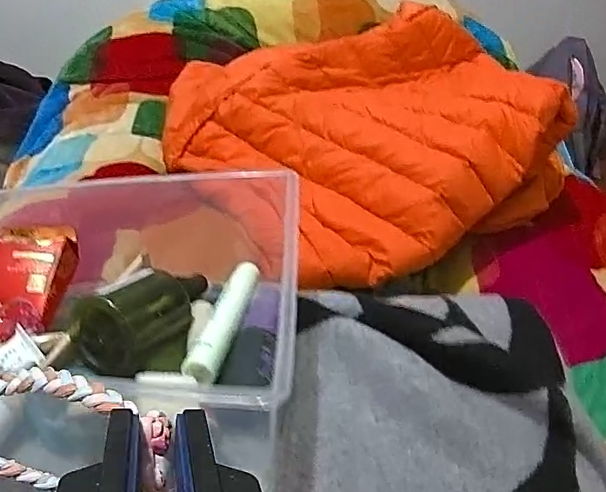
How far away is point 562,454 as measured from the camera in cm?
21.6

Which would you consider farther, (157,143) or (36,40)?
(36,40)

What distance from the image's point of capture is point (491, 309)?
0.312 metres

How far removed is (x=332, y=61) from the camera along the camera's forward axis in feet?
1.994

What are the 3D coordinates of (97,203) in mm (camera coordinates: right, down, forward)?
(-119, -26, 299)

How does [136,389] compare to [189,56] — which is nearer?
[136,389]

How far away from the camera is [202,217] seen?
30.6cm

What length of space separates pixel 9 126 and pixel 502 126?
32.77 inches

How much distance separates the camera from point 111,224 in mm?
306

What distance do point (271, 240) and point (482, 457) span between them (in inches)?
6.62

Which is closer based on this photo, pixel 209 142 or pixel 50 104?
pixel 209 142

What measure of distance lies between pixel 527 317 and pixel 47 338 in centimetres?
27.6

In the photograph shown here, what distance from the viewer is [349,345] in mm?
268

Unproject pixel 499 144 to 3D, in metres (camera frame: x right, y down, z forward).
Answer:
(0.193, -0.097, 0.487)

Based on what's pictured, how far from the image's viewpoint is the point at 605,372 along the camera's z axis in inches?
16.81

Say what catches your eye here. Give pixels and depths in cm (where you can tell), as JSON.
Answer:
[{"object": "grey blanket", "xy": [421, 458], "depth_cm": 22.3}, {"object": "clear bin", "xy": [73, 310]}]

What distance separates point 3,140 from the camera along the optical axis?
2.901ft

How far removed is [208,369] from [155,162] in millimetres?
490
